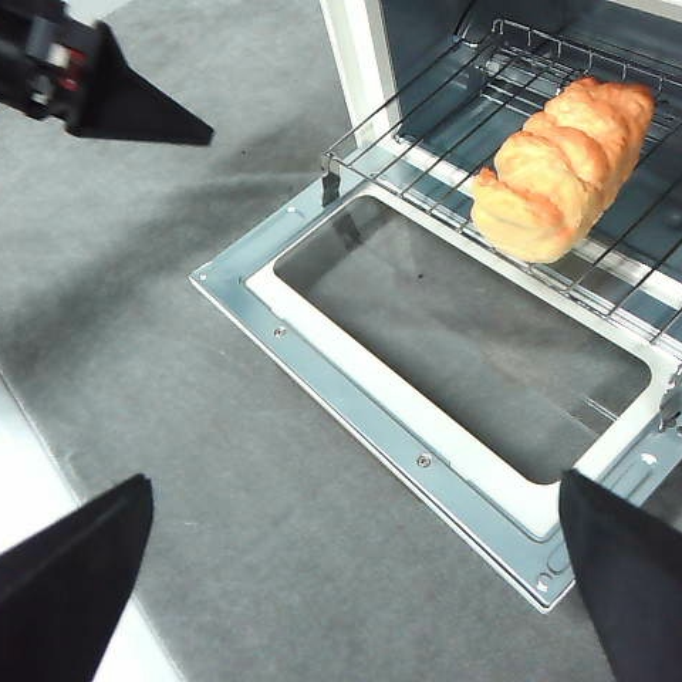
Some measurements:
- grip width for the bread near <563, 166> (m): 0.057
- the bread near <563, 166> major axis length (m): 0.103
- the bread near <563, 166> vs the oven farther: oven
